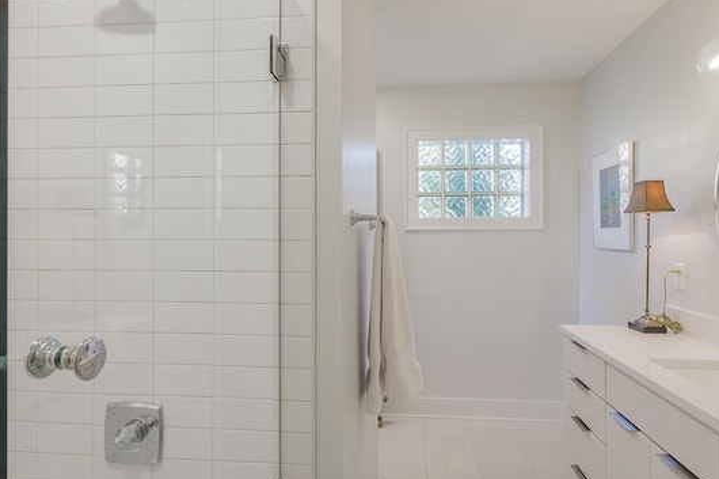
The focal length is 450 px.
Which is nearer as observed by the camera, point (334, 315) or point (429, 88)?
point (334, 315)

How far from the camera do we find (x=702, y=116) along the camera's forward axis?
1901mm

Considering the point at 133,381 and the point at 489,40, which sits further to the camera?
the point at 489,40

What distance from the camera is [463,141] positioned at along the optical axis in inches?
130

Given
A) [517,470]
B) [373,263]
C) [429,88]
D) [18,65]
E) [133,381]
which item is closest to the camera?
[18,65]

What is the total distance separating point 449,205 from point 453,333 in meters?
0.93

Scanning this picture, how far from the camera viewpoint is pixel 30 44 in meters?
0.91

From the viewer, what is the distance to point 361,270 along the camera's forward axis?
1.66 meters

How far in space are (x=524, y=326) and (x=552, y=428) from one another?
70cm

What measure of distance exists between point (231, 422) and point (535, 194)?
275 cm

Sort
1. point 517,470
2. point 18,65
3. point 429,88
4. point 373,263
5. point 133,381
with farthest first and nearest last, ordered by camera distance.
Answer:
1. point 429,88
2. point 517,470
3. point 373,263
4. point 133,381
5. point 18,65

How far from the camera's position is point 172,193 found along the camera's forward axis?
1056mm

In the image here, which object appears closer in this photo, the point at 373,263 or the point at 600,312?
the point at 373,263

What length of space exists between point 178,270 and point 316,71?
1.98 feet

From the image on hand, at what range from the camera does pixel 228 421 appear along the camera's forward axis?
1100mm

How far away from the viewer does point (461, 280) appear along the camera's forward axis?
3238mm

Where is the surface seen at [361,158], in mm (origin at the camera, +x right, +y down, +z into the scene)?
(7, -290, 1595)

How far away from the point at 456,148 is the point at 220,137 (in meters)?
2.51

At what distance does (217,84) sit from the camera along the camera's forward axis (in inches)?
42.7

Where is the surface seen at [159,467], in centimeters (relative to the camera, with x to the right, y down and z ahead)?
(-48, 55, 107)

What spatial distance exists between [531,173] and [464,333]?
1.25 meters

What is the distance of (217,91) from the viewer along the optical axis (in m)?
1.09

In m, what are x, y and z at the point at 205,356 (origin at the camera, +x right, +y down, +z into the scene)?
(-0.38, 0.29, 1.09)
